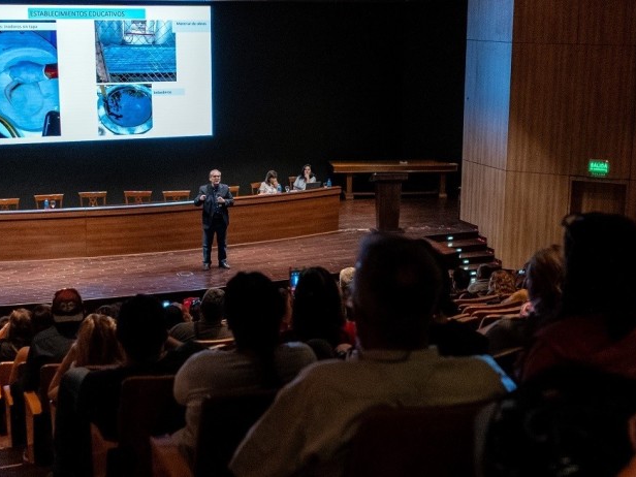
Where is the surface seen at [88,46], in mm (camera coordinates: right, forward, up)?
(-3473, 14844, 2897)

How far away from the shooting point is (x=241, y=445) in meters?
1.96

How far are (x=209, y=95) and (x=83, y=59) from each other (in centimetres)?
211

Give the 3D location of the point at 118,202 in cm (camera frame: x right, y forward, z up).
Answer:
(-328, 1611, 59)

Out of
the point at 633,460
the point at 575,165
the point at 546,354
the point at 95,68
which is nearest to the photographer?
the point at 633,460

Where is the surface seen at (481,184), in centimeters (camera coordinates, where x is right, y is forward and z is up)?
(233, 1380, 77)

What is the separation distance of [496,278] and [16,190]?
10173 millimetres

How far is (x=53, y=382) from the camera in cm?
427

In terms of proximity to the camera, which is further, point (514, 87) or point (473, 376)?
point (514, 87)

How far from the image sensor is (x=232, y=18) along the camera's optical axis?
53.2ft

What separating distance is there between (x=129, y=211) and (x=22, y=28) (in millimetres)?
3438

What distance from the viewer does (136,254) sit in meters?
13.4

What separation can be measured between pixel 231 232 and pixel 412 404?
12.1 metres

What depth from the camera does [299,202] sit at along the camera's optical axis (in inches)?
568

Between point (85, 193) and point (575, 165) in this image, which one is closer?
point (575, 165)

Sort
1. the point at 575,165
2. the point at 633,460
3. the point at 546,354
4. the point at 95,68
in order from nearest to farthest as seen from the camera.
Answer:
the point at 633,460
the point at 546,354
the point at 575,165
the point at 95,68

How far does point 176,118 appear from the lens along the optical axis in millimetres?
15741

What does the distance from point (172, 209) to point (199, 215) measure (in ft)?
1.36

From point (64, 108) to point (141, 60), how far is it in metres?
1.41

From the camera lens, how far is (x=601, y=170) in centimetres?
1252

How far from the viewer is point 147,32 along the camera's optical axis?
15227 mm

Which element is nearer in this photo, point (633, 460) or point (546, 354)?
point (633, 460)

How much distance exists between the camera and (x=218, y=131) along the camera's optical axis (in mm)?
16600
